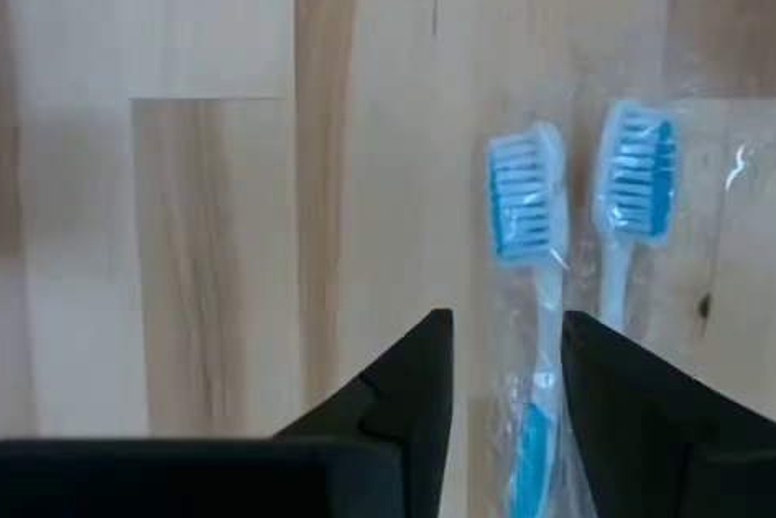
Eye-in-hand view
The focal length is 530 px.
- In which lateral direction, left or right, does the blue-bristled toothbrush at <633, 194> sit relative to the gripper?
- Right.
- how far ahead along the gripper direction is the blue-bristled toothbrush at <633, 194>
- 0.5 in.
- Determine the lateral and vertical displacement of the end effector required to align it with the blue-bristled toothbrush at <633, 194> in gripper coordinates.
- Right: 1.0 in; up: 1.0 in.
